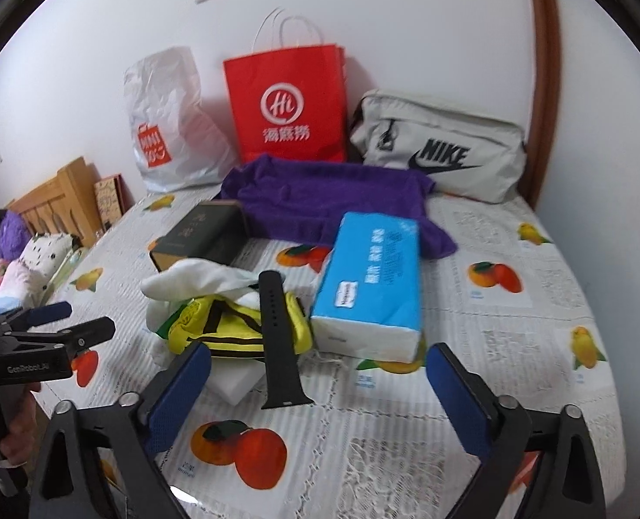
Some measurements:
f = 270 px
1. Estimate depth: point (x=406, y=395). No need to be exact.
197 millimeters
2. Are the camera and point (x=428, y=325) separated by more than 500 millimeters? Reply YES or NO.
NO
3. How much distance separates the camera from point (x=205, y=146)? No need to be exact.
492 millimeters
